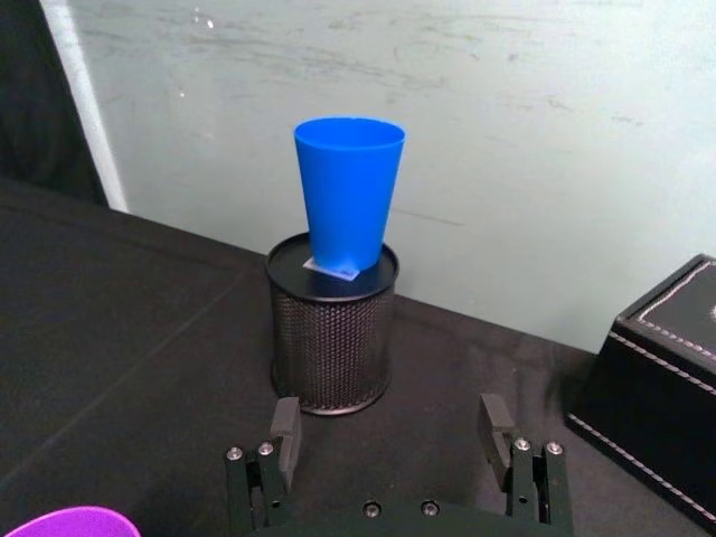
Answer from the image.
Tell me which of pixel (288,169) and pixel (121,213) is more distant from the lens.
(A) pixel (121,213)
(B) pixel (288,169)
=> B
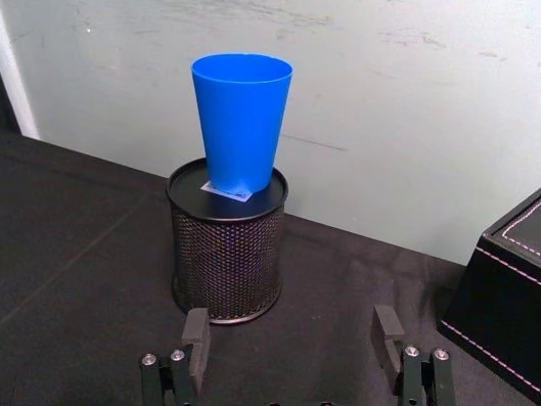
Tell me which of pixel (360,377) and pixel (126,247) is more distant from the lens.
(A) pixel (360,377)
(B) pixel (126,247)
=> B
